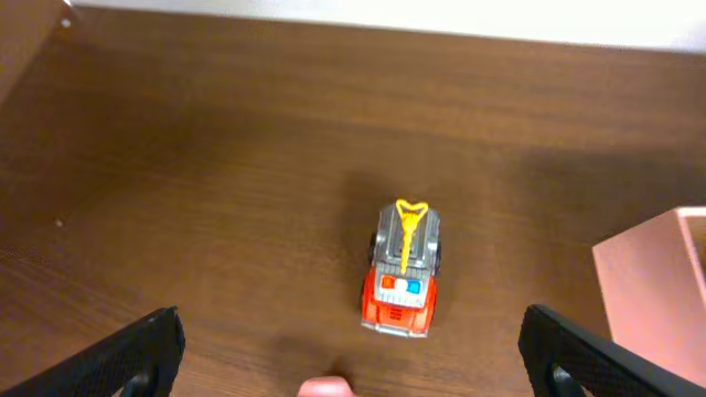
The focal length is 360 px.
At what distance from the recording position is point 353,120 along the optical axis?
0.407 metres

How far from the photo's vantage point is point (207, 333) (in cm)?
33.1

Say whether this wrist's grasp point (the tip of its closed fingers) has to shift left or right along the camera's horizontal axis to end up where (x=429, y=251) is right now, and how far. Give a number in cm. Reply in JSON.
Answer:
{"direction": "right", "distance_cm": 5.9}

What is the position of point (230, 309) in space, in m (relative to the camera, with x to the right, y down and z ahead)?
(-0.117, 0.104, 0.337)

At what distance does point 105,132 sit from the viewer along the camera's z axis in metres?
0.431

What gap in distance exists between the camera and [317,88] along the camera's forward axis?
42.9 cm

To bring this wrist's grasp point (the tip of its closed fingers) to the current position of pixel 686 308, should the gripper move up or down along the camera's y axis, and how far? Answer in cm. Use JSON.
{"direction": "down", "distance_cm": 3.6}

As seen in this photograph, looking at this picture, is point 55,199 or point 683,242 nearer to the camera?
point 683,242

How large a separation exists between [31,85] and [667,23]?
0.772 metres

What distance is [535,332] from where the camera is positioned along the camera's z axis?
3.48 inches

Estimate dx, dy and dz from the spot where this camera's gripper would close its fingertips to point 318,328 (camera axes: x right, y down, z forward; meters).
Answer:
(-0.031, 0.083, 0.229)

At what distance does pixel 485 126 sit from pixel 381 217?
0.177 m

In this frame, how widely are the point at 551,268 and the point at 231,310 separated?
0.985 feet

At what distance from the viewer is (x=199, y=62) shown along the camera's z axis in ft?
1.513

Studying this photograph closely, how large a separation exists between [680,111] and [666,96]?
2.2 centimetres

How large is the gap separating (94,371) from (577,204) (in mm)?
390

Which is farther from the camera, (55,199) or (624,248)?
(55,199)

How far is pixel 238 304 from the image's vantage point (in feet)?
1.111

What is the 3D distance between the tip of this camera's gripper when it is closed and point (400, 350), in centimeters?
24.1

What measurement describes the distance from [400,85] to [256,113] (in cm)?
17.3

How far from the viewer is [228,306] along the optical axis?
0.339 m

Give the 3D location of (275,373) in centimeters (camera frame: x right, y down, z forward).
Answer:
(-6.9, 15.3, 31.3)

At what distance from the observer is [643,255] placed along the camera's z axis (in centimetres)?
26.3

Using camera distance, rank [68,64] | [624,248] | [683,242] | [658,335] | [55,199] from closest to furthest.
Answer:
[683,242] → [658,335] → [624,248] → [55,199] → [68,64]

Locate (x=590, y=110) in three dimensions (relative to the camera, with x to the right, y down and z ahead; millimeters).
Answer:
(258, -96, 386)

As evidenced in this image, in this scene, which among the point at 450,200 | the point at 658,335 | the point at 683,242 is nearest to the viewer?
the point at 683,242

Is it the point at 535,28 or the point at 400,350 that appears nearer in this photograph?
the point at 400,350
